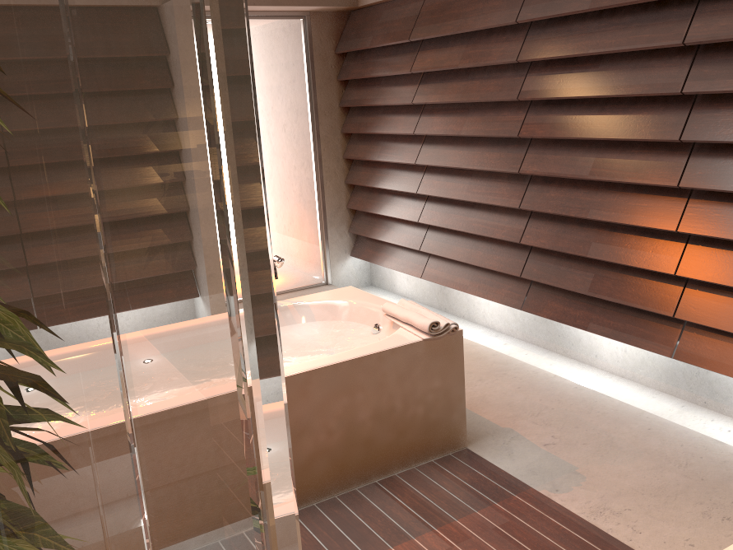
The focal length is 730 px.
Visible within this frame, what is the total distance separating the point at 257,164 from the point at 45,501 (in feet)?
0.55

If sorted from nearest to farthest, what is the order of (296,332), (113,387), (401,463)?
1. (113,387)
2. (401,463)
3. (296,332)

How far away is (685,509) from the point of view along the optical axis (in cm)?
241

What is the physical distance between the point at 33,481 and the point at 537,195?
145 inches

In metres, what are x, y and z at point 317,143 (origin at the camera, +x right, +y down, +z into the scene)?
(-0.36, -0.97, 5.38)

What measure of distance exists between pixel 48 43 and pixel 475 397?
3.26 metres

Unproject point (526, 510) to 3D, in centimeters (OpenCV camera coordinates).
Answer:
(54, 80, 247)

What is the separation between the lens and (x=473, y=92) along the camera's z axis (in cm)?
407

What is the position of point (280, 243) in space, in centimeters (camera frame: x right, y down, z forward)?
(-63, -23, 540)

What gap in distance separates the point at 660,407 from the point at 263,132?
3.23 meters

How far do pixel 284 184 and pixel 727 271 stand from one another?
3.25 m

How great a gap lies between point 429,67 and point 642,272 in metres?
1.83

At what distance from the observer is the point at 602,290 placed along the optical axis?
11.4ft

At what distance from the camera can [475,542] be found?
2318mm

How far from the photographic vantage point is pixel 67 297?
0.30 m

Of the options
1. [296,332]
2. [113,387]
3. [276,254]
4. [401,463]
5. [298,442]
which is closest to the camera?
[113,387]

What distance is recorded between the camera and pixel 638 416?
3096 millimetres

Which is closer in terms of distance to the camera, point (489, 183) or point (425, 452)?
point (425, 452)

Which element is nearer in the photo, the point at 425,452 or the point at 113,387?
the point at 113,387

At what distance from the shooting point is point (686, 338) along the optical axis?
124 inches

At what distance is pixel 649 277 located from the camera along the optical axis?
330 centimetres

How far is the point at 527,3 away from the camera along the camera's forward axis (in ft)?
11.9

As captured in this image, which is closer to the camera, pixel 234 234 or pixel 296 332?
pixel 234 234
